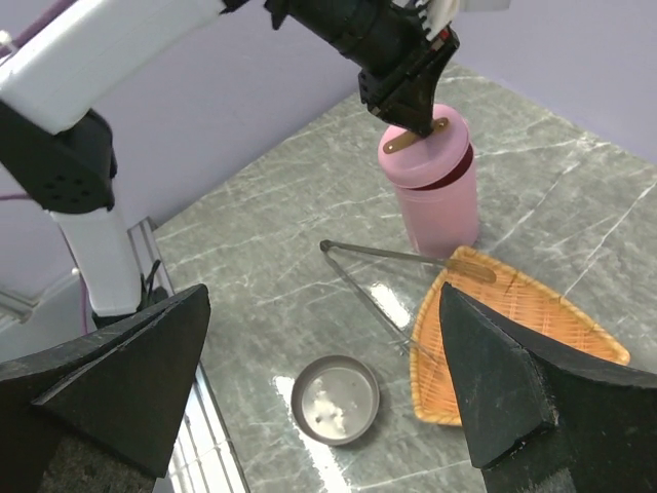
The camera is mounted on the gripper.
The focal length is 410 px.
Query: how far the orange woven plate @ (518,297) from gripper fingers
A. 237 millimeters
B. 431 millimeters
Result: B.
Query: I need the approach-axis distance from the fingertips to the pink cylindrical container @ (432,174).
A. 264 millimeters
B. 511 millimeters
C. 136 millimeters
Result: A.
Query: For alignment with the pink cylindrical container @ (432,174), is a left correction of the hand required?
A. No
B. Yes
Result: A.
